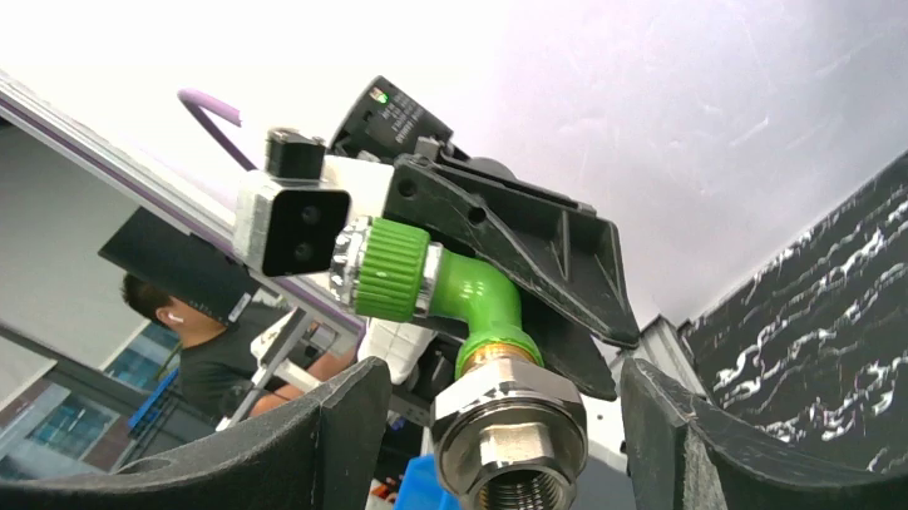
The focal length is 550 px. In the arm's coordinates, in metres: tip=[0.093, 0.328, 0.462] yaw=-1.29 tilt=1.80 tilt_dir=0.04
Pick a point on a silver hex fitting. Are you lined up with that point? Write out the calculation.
Silver hex fitting: at (508, 429)
Spot straight below the gripper: (501, 370)
Error right in the image: about 0.002 m
Error up in the image: about -0.025 m
Image right, in the arm's axes = (cos(yaw), sin(yaw)) = (cos(-1.29), sin(-1.29)) = (0.277, -0.961)
Image up, in the arm's axes = (-sin(yaw), cos(yaw)) = (0.961, 0.277)
Move = error right * image right + error up * image up = 0.002 * (0.277, -0.961) + (-0.025) * (0.961, 0.277) = (-0.023, -0.009) m
New position = tip + move = (0.093, 0.328) + (-0.023, -0.009) = (0.070, 0.319) m
Length of the move = sqrt((-0.023)^2 + (-0.009)^2) = 0.025 m
Lined up (within 0.02 m)? 0.025 >= 0.02, so no
